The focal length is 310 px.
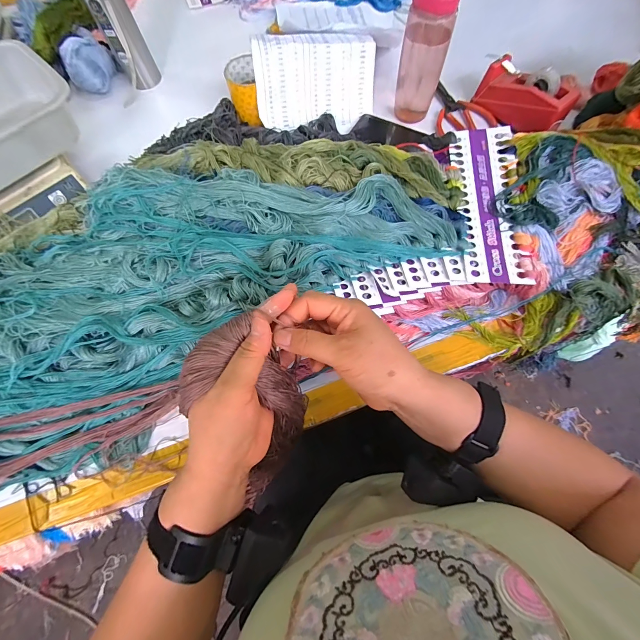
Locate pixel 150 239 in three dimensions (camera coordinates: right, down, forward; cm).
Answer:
(-20.4, -9.7, 37.5)

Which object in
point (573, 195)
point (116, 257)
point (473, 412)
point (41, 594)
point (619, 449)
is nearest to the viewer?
point (473, 412)

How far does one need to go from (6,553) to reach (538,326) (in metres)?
0.917

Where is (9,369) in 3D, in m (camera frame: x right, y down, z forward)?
(-0.338, 0.053, 0.340)

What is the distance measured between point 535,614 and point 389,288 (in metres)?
0.298

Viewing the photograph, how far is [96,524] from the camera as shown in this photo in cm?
58.9

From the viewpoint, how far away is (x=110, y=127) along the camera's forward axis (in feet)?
1.968

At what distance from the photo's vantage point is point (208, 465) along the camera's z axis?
221mm

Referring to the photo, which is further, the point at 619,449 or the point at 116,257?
the point at 619,449

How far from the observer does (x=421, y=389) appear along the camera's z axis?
0.806 feet

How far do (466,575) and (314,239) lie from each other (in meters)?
0.339

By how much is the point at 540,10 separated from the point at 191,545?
1245mm

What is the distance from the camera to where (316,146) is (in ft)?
1.528

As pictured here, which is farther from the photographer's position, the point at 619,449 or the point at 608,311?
the point at 619,449

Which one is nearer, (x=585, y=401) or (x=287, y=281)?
(x=287, y=281)

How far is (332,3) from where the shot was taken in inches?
28.13

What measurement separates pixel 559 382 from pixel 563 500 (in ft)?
3.218

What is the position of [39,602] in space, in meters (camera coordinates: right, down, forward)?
(-0.761, 0.766, 0.848)

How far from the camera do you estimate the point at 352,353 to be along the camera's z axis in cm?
24.3

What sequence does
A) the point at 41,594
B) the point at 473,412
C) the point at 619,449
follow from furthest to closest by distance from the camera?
the point at 619,449 > the point at 41,594 > the point at 473,412

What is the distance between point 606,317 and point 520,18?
33.51 inches

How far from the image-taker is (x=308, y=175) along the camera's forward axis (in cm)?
42.7

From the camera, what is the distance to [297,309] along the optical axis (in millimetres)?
269
